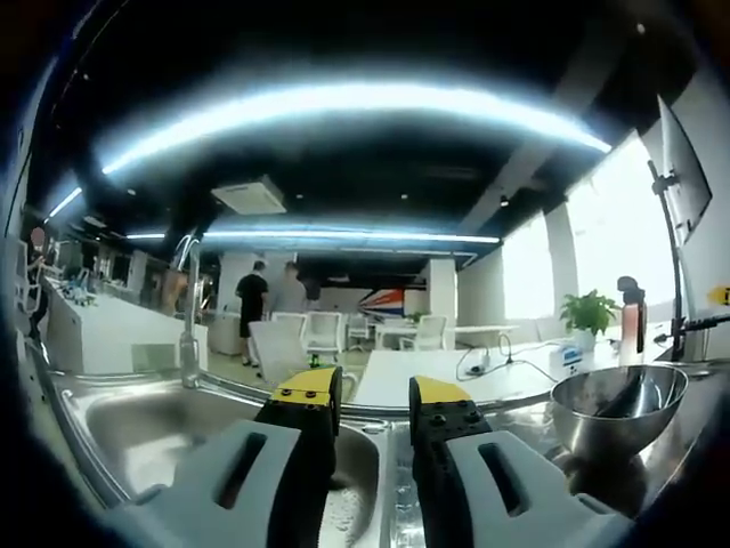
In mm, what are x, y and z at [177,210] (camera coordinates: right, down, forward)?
(-3704, -966, 3391)

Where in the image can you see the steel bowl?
(618,402)

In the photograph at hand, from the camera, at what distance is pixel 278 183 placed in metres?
3.188

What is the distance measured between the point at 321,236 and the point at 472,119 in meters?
3.436

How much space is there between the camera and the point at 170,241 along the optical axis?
3845 millimetres

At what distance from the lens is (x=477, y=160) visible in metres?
2.753

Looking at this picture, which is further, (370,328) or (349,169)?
(370,328)

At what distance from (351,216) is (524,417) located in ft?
13.473

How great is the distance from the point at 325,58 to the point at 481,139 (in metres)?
1.928

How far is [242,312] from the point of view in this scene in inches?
128.05

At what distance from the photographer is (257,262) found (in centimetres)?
353.1

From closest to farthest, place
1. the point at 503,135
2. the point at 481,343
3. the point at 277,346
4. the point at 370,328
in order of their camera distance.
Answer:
the point at 277,346, the point at 503,135, the point at 481,343, the point at 370,328

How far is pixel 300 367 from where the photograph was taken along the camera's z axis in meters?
1.265

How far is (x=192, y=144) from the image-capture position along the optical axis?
6.897 feet

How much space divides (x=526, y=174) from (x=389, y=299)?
13.600ft

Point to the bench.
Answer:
(683,445)

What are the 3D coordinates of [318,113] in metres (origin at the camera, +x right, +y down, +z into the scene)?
(-0.556, -1.522, 2.110)

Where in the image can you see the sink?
(148, 428)

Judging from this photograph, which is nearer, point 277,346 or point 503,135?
point 277,346

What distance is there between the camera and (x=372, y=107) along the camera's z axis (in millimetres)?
2077
